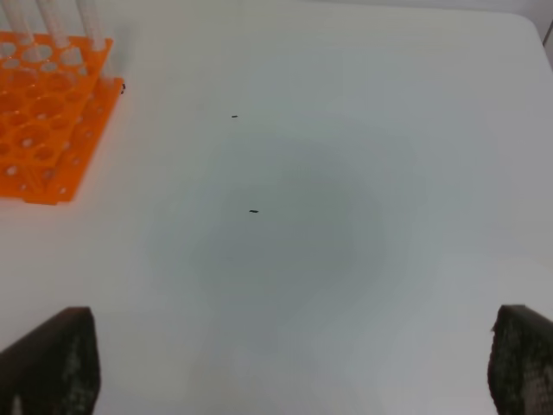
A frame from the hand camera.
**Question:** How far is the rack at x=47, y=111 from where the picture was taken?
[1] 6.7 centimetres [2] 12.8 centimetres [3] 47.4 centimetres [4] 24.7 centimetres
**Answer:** [3] 47.4 centimetres

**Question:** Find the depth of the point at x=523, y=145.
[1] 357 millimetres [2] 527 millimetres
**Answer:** [2] 527 millimetres

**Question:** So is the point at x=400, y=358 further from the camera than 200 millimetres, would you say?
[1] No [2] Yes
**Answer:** [2] Yes

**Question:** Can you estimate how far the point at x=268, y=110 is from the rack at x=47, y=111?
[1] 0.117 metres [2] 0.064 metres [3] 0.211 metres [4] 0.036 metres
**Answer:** [3] 0.211 metres

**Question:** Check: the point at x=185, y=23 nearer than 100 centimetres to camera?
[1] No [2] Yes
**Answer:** [2] Yes

